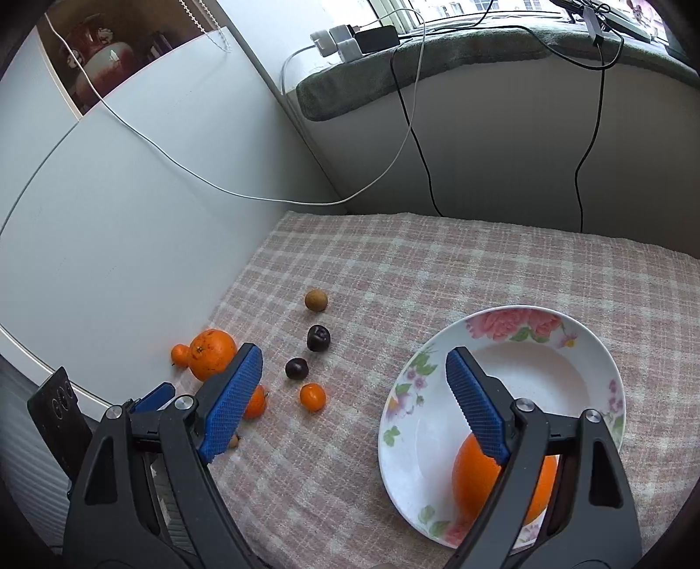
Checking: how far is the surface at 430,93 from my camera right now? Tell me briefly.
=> Estimated at 286 mm.
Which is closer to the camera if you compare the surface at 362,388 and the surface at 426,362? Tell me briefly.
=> The nearer one is the surface at 426,362.
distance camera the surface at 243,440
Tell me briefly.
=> The camera is 237 mm from the surface at 243,440.
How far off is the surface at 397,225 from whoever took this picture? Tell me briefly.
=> The camera is 331 mm from the surface at 397,225.
